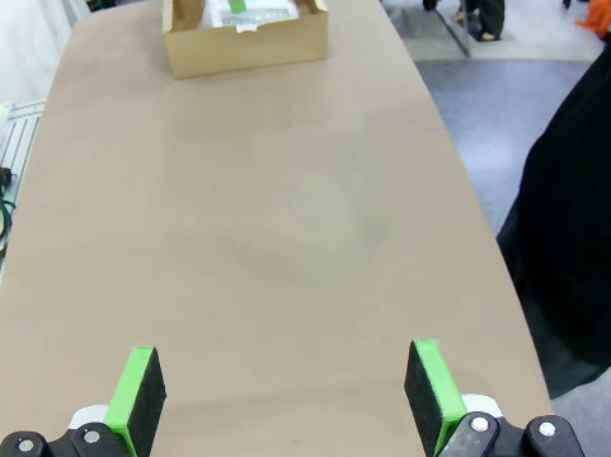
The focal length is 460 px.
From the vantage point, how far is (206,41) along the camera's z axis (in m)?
0.616

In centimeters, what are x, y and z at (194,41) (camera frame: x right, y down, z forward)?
(-15.5, -26.8, 61.3)

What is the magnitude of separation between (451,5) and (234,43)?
2.332 metres

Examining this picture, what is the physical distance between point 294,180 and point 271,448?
31.0 centimetres

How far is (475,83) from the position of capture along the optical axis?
6.702 ft

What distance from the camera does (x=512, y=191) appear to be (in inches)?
66.56

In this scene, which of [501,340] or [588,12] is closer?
[501,340]

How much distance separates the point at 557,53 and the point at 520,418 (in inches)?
98.27

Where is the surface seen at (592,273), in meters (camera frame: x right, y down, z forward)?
(0.360, 0.057, 0.503)

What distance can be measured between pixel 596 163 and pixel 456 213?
0.604 feet

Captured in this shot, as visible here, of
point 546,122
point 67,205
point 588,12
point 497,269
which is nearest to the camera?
point 497,269

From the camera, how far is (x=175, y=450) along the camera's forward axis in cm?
38.9

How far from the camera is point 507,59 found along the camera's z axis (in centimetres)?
217.5

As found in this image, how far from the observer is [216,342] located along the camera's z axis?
450 millimetres

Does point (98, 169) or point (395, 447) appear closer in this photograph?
point (395, 447)

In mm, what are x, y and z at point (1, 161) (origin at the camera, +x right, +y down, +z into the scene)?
(-593, -131, 767)

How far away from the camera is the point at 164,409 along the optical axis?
1.346 ft

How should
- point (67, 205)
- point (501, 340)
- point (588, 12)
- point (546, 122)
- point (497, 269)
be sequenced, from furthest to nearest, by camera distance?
point (588, 12), point (546, 122), point (67, 205), point (497, 269), point (501, 340)

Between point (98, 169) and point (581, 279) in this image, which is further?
point (98, 169)

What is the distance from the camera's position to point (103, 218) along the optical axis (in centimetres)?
53.2

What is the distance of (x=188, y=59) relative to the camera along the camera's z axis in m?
0.636

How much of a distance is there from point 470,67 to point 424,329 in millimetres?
2006

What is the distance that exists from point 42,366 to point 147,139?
331 millimetres
